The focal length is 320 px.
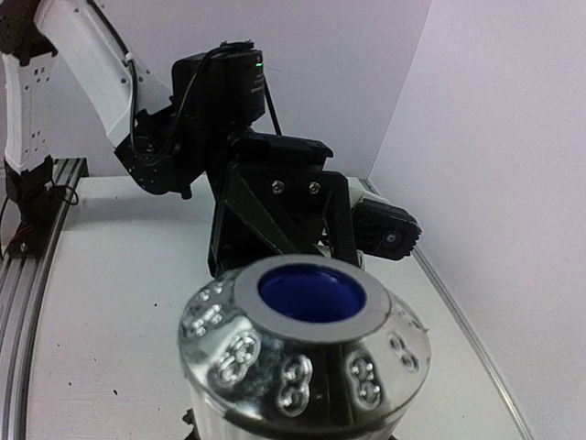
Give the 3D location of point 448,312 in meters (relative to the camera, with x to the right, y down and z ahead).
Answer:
(0.311, 0.176, 0.537)

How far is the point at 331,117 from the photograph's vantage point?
0.737 m

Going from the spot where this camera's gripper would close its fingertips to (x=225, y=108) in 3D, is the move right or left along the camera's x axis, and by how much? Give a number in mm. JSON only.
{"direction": "left", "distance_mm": 47}

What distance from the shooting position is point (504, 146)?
0.465 m

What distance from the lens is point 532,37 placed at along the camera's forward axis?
362 millimetres

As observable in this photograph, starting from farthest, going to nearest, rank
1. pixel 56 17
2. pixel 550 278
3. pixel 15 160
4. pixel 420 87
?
pixel 420 87, pixel 550 278, pixel 15 160, pixel 56 17

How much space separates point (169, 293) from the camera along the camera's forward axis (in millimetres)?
455

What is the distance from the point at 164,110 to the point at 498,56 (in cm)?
57.6

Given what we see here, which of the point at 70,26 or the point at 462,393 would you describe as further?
the point at 462,393

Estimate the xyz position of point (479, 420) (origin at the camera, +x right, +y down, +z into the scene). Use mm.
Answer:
(305, 316, 365)

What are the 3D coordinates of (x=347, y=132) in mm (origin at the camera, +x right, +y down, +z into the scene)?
(156, -225, 777)

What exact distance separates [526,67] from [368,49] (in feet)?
1.168

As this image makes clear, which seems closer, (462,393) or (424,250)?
(462,393)

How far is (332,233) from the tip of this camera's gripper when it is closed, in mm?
79

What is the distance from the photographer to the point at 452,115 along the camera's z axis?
577 mm

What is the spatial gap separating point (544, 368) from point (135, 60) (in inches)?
27.95

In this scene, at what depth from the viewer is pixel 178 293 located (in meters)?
0.460

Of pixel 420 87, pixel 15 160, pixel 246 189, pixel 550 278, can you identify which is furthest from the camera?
pixel 420 87

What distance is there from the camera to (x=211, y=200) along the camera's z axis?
65.3 cm

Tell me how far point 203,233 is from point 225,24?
0.408 metres

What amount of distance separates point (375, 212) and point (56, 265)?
1.683 feet

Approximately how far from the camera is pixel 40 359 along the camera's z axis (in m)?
0.313

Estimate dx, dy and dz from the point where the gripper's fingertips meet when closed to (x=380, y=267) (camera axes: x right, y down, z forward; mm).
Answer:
(184, 41, 508)

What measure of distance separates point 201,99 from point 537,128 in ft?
1.688

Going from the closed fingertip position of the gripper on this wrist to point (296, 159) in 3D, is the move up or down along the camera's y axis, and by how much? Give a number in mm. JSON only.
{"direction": "up", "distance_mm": 88}

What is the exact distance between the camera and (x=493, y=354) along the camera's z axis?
18.65 inches
